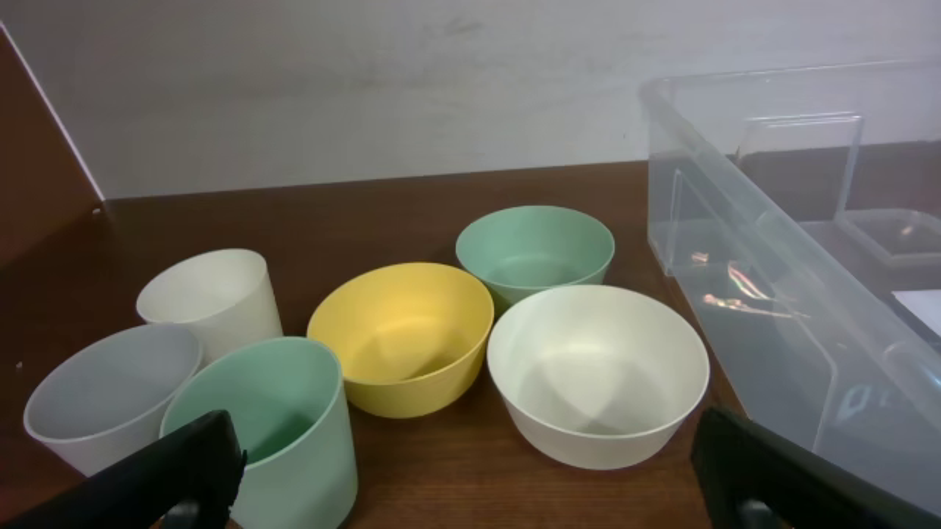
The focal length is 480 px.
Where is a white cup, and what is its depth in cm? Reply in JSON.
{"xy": [596, 354], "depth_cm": 31.9}
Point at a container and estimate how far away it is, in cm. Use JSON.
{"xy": [791, 328], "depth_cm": 21.1}
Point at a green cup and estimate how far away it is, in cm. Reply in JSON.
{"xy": [272, 381], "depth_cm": 25.0}
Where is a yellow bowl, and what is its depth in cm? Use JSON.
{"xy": [403, 322], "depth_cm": 36.3}
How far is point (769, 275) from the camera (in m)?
0.217
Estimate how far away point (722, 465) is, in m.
0.086
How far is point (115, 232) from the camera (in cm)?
56.3
